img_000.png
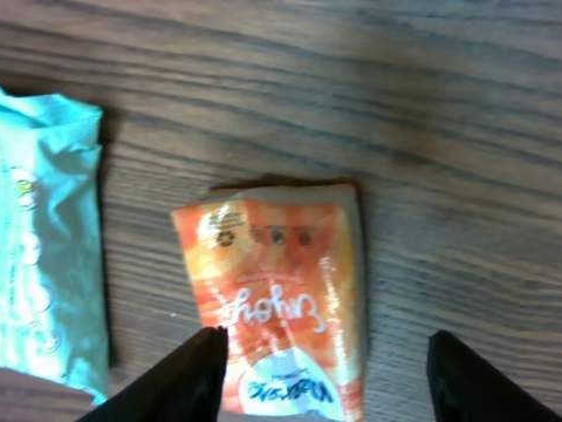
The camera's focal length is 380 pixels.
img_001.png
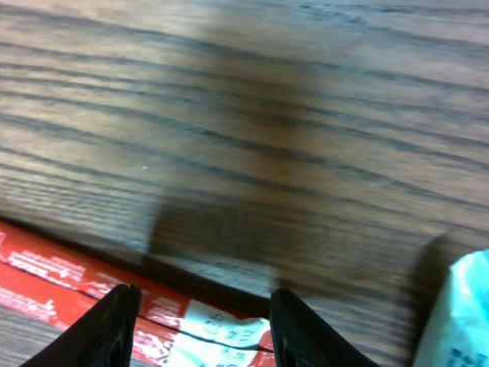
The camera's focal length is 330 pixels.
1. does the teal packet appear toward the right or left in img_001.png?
right
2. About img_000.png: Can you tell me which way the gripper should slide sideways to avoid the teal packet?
right
